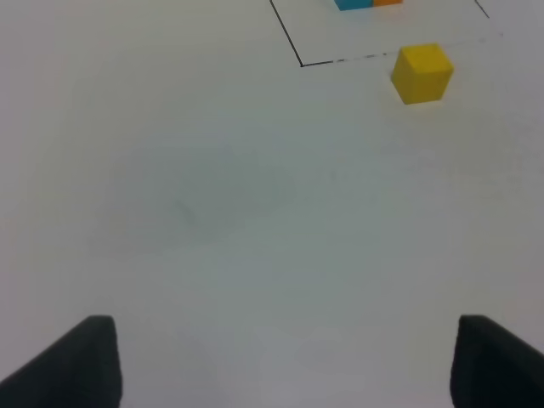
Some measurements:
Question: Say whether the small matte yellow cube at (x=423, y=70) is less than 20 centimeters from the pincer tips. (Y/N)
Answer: N.

